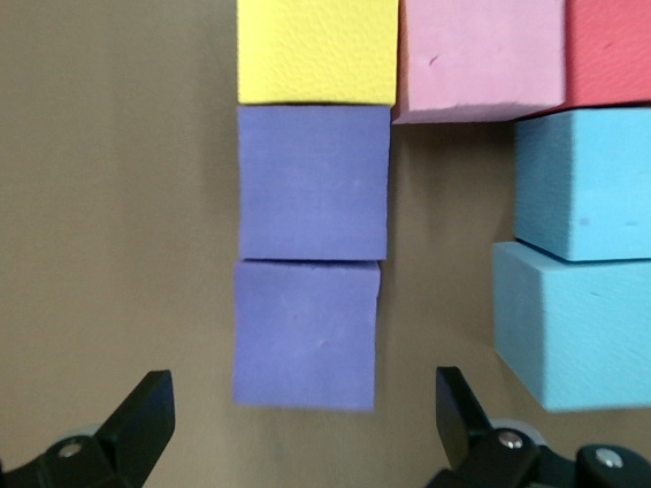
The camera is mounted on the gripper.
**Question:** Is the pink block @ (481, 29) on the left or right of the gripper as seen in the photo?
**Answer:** Right

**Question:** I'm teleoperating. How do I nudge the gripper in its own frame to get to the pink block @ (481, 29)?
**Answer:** 0.067 metres to the right; 0.128 metres up; 0.018 metres forward

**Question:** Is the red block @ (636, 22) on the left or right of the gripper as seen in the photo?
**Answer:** Right

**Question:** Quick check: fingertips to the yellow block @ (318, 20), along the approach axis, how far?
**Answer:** Around 0.017 metres

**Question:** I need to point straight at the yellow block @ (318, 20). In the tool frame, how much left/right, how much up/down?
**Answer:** 0.005 metres to the right; 0.131 metres up

